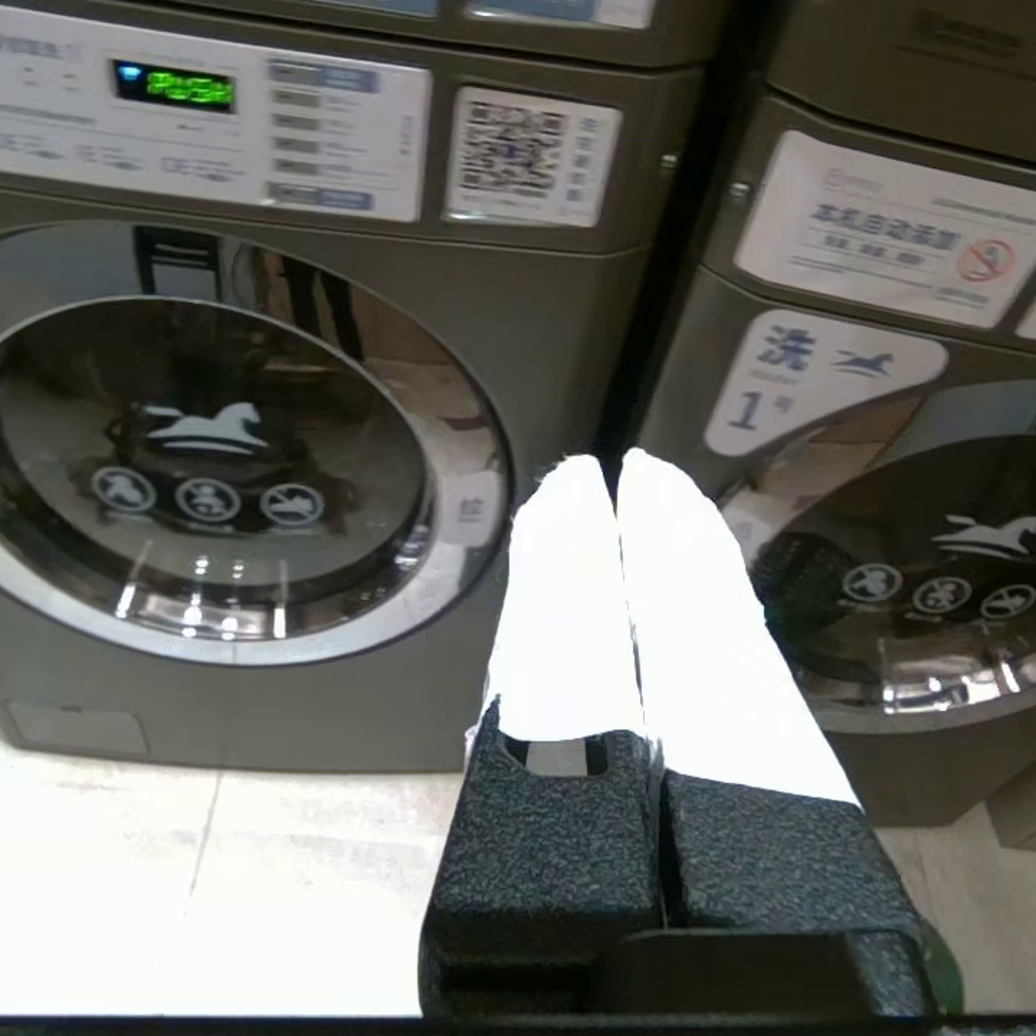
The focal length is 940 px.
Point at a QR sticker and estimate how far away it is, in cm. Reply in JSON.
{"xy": [535, 141], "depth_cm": 59.6}
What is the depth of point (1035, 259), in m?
0.628
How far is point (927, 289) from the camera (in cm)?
65.2
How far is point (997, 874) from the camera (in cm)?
135.9
